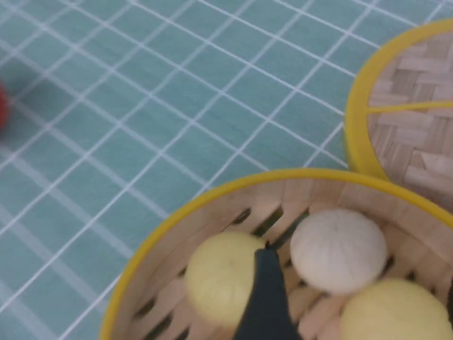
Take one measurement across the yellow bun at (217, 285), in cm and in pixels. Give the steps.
Actual size ≈ 6.0 cm
Edges: (207, 320), (233, 232)
Size in pixels = √((233 - 207)² + (320 - 232)²) = 92 px
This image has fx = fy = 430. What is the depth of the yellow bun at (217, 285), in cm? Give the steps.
Depth = focal length · actual size / size in pixels = 430 · 6.0 / 92 = 28.0 cm
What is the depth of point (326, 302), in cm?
28.6
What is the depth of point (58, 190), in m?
0.414
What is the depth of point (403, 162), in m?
0.325
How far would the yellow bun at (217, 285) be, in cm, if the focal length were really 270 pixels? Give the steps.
Depth = focal length · actual size / size in pixels = 270 · 6.0 / 92 = 17.6 cm
